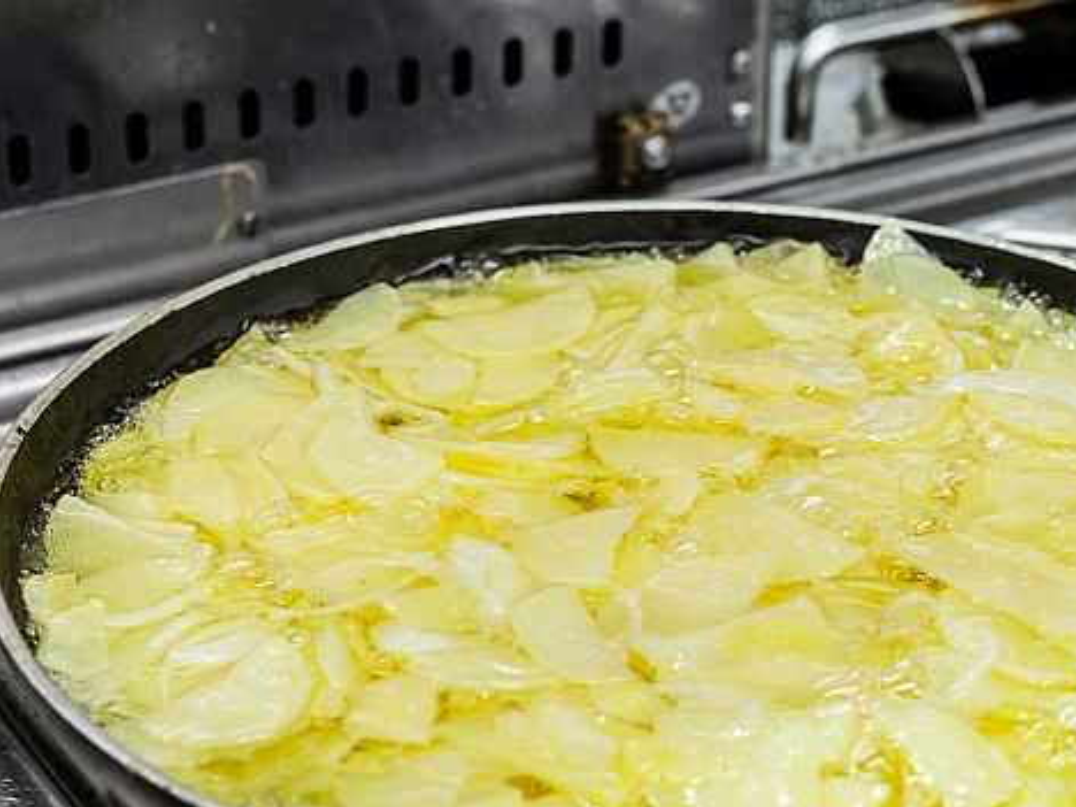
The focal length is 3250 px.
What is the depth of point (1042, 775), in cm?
81.2
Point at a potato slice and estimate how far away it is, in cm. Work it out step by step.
Pixel: (518, 327)
Endpoints: (419, 329), (594, 313)
Span in the image = sqrt((594 - 419)^2 + (329 - 313)^2) = 176 px
Actual span ≈ 5.2 cm
Depth = focal length * actual span / span in the image = 3250 * 5.2 / 176 = 96.0 cm
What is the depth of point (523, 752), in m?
0.80
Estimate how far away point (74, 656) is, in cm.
81.9
